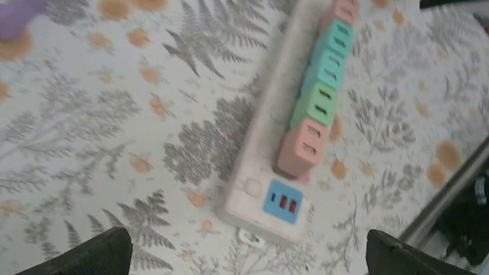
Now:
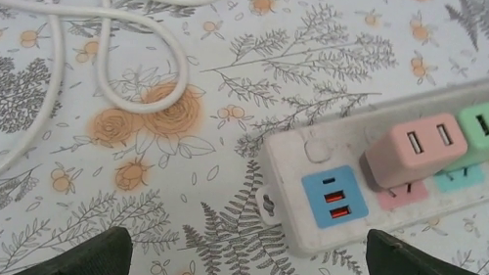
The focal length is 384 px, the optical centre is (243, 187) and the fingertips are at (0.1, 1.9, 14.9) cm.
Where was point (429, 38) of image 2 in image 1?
[159, 78]
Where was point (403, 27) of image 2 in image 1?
[135, 75]
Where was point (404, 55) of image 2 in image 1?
[143, 100]
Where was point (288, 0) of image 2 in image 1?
[21, 80]
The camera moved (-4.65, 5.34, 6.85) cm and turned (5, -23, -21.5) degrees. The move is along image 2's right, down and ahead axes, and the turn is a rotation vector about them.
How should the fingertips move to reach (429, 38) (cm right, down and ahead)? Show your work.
In image 1: (159, 78)
Lens distortion: small
Without the rotation = (159, 78) rotated by (-5, 23, 21.5) degrees = (351, 118)
Shift in y = 118 − 38 = 80 px
Pixels from centre = 118 − 187 = -69 px
Depth = (focal length × move down − pixels from centre × move ahead) / shift = (384 × 5.34 − (-69) × 6.85) / 80 = (2050.56 − (-472.65)) / 80 = 2523.21 / 80 = 31.5 cm
Right of the camera ≈ 15.4 cm
Down from the camera ≈ -12.4 cm
From the fingertips = (right, down, depth) − fingertips = (15.4, -12.4, 31.5) − (0.1, 1.9, 14.9) = (15.3, -14.3, 16.6) cm
If I closed now, would that point be between the fingertips? no
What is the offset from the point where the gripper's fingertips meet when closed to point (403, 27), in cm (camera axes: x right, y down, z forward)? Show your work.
In image 1: (135, 75)
Lens distortion: small
Without the rotation = (135, 75) rotated by (-5, 23, 21.5) degrees = (330, 109)
Shift in y = 109 − 27 = 82 px
Pixels from centre = 109 − 187 = -78 px
Depth = (focal length × move down − pixels from centre × move ahead) / shift = (384 × 5.34 − (-78) × 6.85) / 82 = (2050.56 − (-534.3)) / 82 = 2584.86 / 82 = 31.5 cm
Right of the camera = (x − centre x) × depth / focal length = (403 − 243) × 31.5 / 384 = 13.1 cm
Down from the camera = (y − centre y) × depth / focal length = (27 − 187) × 31.5 / 384 = -13.1 cm
From the fingertips = (right, down, depth) − fingertips = (13.1, -13.1, 31.5) − (0.1, 1.9, 14.9) = (13.0, -15.0, 16.6) cm
If I closed now, would that point be between the fingertips? no
